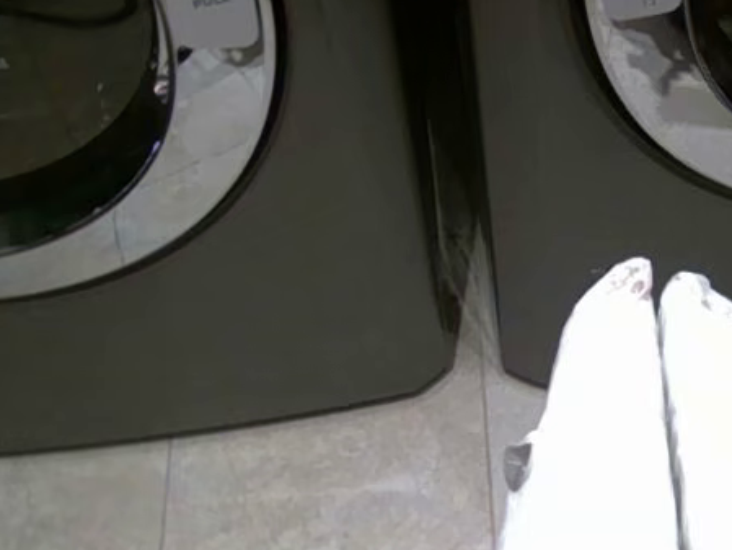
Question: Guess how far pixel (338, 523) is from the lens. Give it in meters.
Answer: Approx. 1.091 meters.

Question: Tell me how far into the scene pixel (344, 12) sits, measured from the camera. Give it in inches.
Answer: Approx. 28.8 inches.

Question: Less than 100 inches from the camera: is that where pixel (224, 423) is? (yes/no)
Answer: Yes.

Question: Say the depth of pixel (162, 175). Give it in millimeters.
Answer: Approx. 819 millimeters.

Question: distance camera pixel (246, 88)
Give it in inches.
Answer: Approx. 29.9 inches.

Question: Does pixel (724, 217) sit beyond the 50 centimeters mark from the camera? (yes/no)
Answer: Yes.

